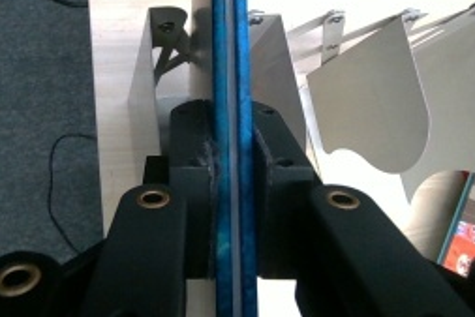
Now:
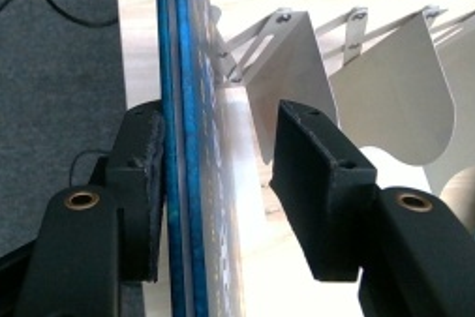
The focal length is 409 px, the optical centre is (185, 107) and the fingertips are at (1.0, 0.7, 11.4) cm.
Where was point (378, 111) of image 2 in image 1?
[354, 113]
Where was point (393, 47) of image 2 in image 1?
[371, 49]
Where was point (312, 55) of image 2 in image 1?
[283, 56]
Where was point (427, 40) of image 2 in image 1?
[404, 43]
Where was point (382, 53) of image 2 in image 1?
[360, 54]
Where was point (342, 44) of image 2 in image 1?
[320, 44]
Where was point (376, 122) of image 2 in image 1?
[351, 125]
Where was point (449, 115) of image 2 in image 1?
[424, 120]
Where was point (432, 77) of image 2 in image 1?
[408, 81]
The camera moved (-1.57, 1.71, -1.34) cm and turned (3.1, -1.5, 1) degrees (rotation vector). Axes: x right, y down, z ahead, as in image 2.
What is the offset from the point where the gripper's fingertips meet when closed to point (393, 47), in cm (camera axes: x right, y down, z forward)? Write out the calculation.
Same point in image 1: (371, 49)
Lens distortion: small
Corrected for the turn = (371, 49) rotated by (-3.1, 1.5, -1) degrees = (382, 68)
Shift in y = 68 − 47 = 21 px
Pixels from centre = 68 − 107 = -39 px
Depth = (focal length × move down − pixels from centre × move ahead) / shift = (409 × 1.71 − (-39) × (-1.34)) / 21 = (699.39 − 52.26) / 21 = 647.13 / 21 = 30.8 cm
Right of the camera = (x − centre x) × depth / focal length = (393 − 185) × 30.8 / 409 = 15.7 cm
Down from the camera = (y − centre y) × depth / focal length = (47 − 107) × 30.8 / 409 = -4.5 cm
From the fingertips = (right, down, depth) − fingertips = (15.7, -4.5, 30.8) − (1.0, 0.7, 11.4) = (14.7, -5.2, 19.4) cm
Between the fingers? no
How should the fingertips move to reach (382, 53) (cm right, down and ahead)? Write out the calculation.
Same point in image 1: (360, 54)
Lens distortion: small
Corrected for the turn = (360, 54) rotated by (-3.1, 1.5, -1) degrees = (371, 73)
Shift in y = 73 − 53 = 20 px
Pixels from centre = 73 − 107 = -34 px
Depth = (focal length × move down − pixels from centre × move ahead) / shift = (409 × 1.71 − (-34) × (-1.34)) / 20 = (699.39 − 45.56) / 20 = 653.83 / 20 = 32.7 cm
Right of the camera = (x − centre x) × depth / focal length = (382 − 185) × 32.7 / 409 = 15.8 cm
Down from the camera = (y − centre y) × depth / focal length = (53 − 107) × 32.7 / 409 = -4.3 cm
From the fingertips = (right, down, depth) − fingertips = (15.8, -4.3, 32.7) − (1.0, 0.7, 11.4) = (14.8, -5.0, 21.3) cm
Between the fingers? no
